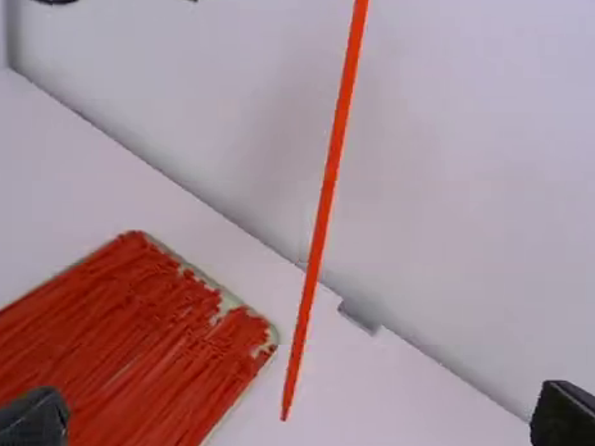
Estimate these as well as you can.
what is distance of the point at (476, 174) to the camera
Measure in inches. Just the number. 23.7
Work out how far the point at (476, 174) is from the point at (534, 349). Measure in inches. Just the number. 10.0
How far off is the point at (409, 71) from whoever took this picture in inches? Just the number. 23.1
Between the point at (159, 22) and the point at (409, 71), how far is it in inches? Just the number. 14.7
Need the farther of the point at (75, 4) and the point at (534, 349) from the camera. point at (75, 4)
How much distance separates the camera from the point at (453, 290) in inches? Just the number. 26.9
